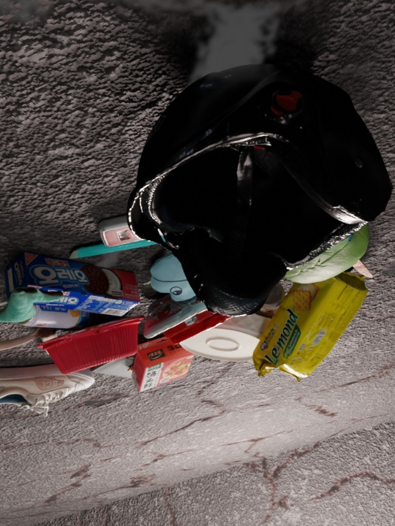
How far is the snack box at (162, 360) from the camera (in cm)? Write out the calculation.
Opposite edges: (132, 376), (193, 355)
True span ~ 13.1 cm
Apparent span = sqrt((193 - 132)**2 + (376 - 355)**2) = 65 px
Focal length ~ 670 px
Distance from the camera = focal length * true span / apparent span = 670 * 13.1 / 65 = 135.0 cm
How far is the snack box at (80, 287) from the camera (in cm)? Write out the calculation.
Opposite edges: (4, 274), (140, 300)
True span ~ 20.9 cm
Apparent span = sqrt((140 - 4)**2 + (300 - 274)**2) = 138 px
Distance from the camera = focal length * true span / apparent span = 670 * 20.9 / 138 = 101.5 cm
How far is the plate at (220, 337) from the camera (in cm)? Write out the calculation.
Opposite edges: (179, 343), (263, 332)
True span ~ 16.0 cm
Apparent span = sqrt((263 - 179)**2 + (343 - 332)**2) = 85 px
Distance from the camera = focal length * true span / apparent span = 670 * 16.0 / 85 = 126.1 cm
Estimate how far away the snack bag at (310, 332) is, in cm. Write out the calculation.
Opposite edges: (259, 375), (362, 277)
True span ~ 25.9 cm
Apparent span = sqrt((362 - 259)**2 + (375 - 277)**2) = 142 px
Distance from the camera = focal length * true span / apparent span = 670 * 25.9 / 142 = 122.2 cm
